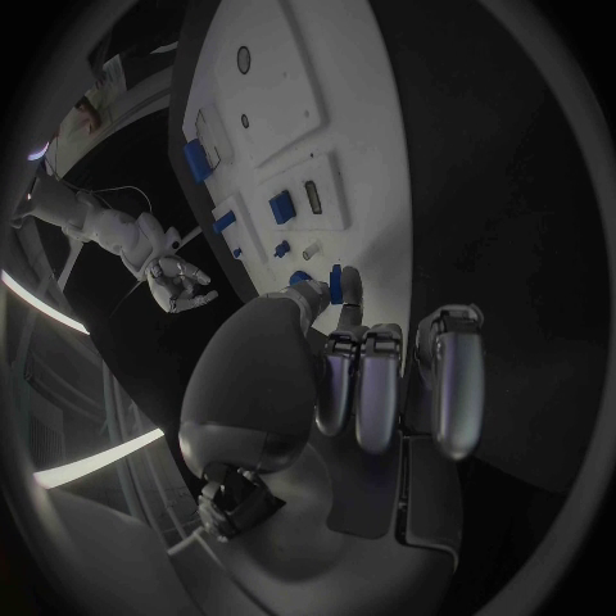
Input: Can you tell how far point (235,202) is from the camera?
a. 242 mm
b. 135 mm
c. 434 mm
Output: a
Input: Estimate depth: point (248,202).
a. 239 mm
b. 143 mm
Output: a
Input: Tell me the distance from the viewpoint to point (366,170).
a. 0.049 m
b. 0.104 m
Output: b
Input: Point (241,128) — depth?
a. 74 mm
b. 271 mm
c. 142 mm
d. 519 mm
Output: c
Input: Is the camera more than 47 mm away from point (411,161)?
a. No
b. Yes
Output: b
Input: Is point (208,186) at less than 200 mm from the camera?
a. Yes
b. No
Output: b
